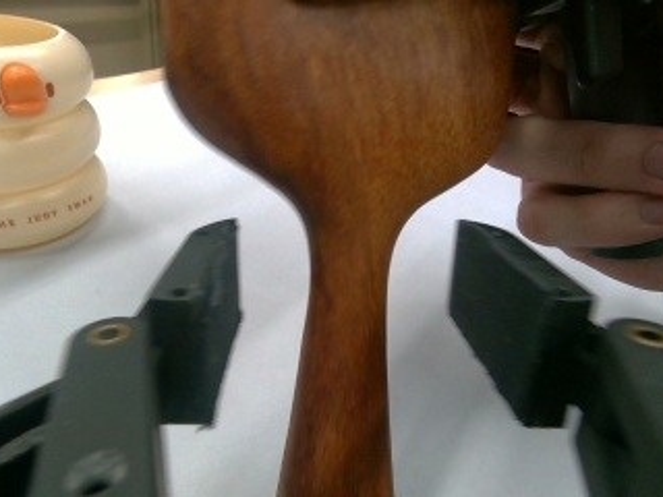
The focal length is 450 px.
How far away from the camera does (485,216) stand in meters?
0.33

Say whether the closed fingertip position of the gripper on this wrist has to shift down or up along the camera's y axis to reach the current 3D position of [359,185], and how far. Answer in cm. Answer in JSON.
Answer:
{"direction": "up", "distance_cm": 2.0}

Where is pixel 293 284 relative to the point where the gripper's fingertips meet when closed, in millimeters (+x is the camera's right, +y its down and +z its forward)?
(-23, 13, 122)

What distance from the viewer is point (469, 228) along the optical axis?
0.364 ft

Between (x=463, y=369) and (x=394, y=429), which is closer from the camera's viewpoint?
(x=394, y=429)

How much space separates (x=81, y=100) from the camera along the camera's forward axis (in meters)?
0.22

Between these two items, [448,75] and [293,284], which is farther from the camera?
[293,284]

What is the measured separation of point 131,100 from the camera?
43.2 cm

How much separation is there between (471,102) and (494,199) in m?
0.27

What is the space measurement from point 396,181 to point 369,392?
4.5 centimetres

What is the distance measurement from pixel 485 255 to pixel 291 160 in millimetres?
46

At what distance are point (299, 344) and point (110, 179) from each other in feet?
0.63

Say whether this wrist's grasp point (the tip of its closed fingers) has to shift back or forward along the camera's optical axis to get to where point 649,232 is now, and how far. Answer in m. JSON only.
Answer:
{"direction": "forward", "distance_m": 0.021}

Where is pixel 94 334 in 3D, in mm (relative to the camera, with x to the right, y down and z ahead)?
(-38, 14, 68)

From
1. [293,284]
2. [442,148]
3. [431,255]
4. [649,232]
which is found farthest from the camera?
[431,255]

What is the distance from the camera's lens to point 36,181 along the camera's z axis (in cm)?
20.7

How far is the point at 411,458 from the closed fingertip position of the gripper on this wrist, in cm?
9.2

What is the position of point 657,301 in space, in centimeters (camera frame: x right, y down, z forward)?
(18.7, 3.0, 27.1)

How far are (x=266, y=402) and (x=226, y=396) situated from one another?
0.61 inches

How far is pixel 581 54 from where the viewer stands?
114 millimetres

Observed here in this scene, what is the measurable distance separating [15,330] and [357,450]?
166 mm

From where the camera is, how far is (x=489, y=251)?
9.7 cm

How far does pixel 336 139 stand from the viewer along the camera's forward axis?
93 mm

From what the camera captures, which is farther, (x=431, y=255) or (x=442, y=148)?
(x=431, y=255)

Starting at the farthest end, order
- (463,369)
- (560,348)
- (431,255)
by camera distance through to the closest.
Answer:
(431,255) > (463,369) > (560,348)

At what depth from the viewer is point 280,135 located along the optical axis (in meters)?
0.09

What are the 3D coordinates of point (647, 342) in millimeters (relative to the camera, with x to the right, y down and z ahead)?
(49, 15, 73)
